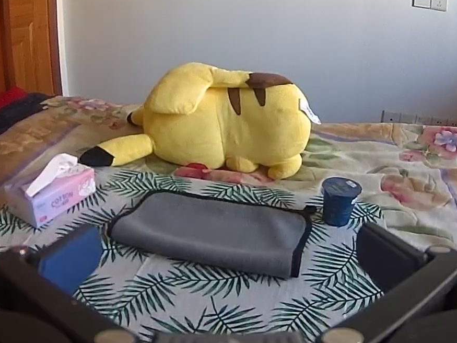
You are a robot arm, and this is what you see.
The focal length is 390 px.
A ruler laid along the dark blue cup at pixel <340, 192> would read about 8 centimeters.
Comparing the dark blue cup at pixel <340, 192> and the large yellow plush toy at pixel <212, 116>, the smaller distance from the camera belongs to the dark blue cup.
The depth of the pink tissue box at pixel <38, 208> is 56 centimeters.
